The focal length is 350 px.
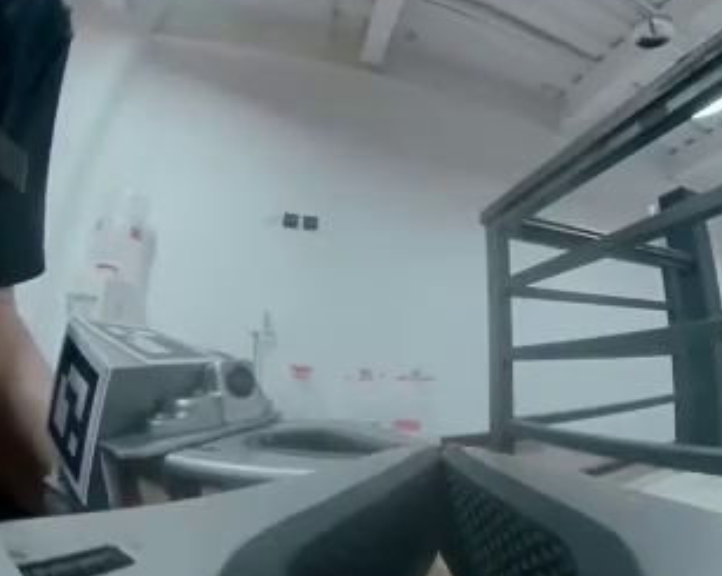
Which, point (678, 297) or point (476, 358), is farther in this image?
point (476, 358)

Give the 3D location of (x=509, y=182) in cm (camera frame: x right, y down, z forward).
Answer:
(121.8, -89.4, 272.0)

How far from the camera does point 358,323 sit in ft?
7.485

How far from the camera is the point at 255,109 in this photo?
8.211 feet

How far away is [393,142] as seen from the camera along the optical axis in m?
2.628

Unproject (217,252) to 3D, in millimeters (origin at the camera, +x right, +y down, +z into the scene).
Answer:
(-914, -214, 2271)

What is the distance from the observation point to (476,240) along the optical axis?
8.363 ft

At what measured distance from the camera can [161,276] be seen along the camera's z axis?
2.182m

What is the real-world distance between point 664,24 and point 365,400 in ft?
9.893

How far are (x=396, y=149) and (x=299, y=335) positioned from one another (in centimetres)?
154.1

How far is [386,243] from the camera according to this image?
244.2 cm

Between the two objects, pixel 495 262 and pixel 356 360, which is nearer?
pixel 495 262

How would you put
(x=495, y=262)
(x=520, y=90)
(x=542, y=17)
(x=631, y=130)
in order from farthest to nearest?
(x=520, y=90)
(x=542, y=17)
(x=495, y=262)
(x=631, y=130)

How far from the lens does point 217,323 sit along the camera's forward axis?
217.2 cm

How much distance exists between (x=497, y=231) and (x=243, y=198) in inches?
73.80

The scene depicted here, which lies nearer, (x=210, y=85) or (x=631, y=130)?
(x=631, y=130)

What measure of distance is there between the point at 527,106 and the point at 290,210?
2.431m

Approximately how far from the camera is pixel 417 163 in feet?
8.613

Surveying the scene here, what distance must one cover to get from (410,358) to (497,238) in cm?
141.4

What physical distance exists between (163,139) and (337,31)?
1659 millimetres

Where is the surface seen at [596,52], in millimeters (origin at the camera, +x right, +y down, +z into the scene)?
(1969, -2094, 2295)

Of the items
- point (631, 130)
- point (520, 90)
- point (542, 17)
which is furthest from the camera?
point (520, 90)

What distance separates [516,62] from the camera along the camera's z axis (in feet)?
8.677
